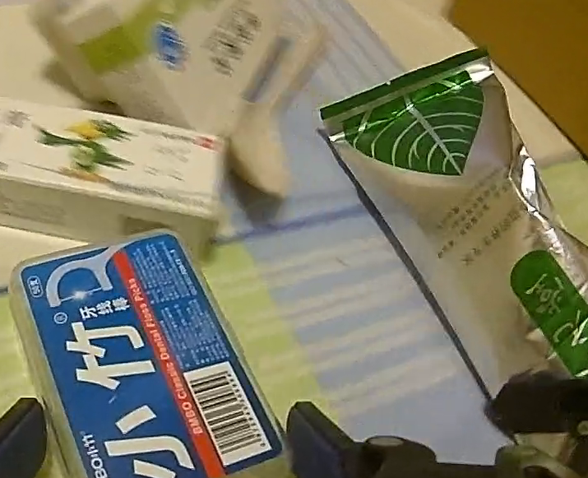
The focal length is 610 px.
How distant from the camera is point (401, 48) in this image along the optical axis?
351 millimetres

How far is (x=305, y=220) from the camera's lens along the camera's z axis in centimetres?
24.2

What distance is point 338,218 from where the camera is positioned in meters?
0.248

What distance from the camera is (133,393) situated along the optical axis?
137 mm

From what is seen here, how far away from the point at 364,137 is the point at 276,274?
0.065 metres

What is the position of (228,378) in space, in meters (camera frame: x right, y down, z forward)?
(-0.016, 0.034, 0.147)

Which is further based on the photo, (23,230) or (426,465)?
(23,230)

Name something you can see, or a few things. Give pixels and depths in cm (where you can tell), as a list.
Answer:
- green-and-white tablet box (180, 20): 22.1 cm
- clear floss box (146, 389)
- white ointment carton (32, 159): 18.7 cm

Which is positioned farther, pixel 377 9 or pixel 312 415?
pixel 377 9

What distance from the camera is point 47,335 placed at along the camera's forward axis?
141 millimetres

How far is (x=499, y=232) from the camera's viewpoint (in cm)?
20.9

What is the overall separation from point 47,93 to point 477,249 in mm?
187

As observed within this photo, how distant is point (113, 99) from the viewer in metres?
0.222

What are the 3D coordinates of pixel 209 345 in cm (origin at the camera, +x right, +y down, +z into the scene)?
(-2.1, 2.7, 15.1)

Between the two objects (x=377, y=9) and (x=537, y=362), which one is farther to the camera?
(x=377, y=9)

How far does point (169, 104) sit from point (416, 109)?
0.303ft

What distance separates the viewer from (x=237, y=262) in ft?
0.719

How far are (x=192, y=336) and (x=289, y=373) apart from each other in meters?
0.055
